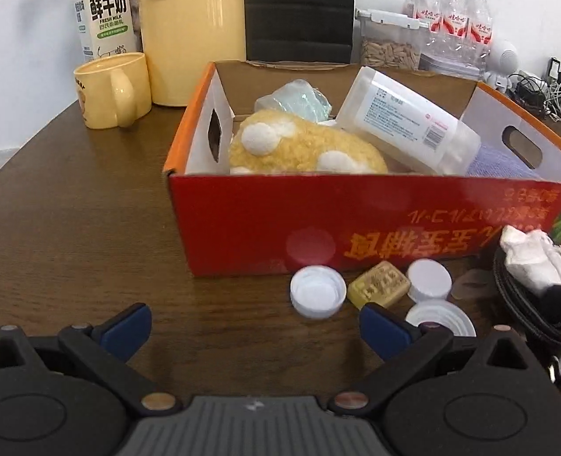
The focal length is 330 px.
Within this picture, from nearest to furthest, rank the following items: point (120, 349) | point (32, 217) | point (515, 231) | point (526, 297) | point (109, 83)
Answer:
point (120, 349) → point (526, 297) → point (515, 231) → point (32, 217) → point (109, 83)

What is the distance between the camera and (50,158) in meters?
0.30

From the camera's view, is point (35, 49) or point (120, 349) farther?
point (35, 49)

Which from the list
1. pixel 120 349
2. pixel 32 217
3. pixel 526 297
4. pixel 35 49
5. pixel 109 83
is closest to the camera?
pixel 120 349

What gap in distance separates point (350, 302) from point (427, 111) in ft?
0.38

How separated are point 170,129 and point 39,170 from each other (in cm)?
15.6

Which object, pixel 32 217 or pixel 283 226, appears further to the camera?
pixel 32 217

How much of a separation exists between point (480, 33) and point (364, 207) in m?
0.61

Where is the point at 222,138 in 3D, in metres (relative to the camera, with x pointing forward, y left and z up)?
(0.270, 0.048, 0.076)

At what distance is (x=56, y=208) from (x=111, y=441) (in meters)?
0.26

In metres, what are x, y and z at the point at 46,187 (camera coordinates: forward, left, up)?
(0.256, 0.222, 0.038)

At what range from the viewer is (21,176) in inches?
10.76

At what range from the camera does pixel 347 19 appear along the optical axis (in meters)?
0.43

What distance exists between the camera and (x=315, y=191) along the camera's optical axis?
5.72 inches

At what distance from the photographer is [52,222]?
0.717 ft

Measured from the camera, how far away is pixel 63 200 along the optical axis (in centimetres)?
24.1

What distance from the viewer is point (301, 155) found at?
0.18 meters

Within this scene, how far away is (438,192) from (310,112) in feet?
0.47

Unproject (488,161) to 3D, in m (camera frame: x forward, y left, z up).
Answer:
(0.213, -0.161, 0.050)

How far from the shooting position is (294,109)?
25.7 cm

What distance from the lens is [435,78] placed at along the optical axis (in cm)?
32.8

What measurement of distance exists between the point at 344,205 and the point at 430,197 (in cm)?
4.5

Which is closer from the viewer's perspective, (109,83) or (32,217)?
(32,217)
